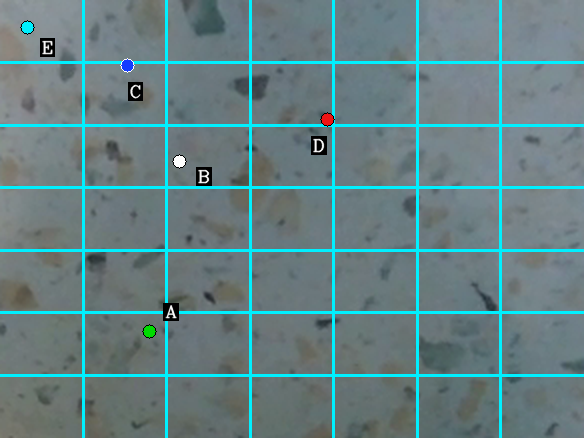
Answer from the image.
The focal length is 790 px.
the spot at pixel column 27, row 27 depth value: 0.069 m
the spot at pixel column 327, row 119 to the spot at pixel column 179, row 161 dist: 0.014 m
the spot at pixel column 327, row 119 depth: 0.072 m
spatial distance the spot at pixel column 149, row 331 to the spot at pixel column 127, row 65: 0.026 m
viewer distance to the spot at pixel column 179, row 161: 0.073 m
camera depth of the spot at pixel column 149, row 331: 0.077 m
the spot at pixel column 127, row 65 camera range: 0.070 m
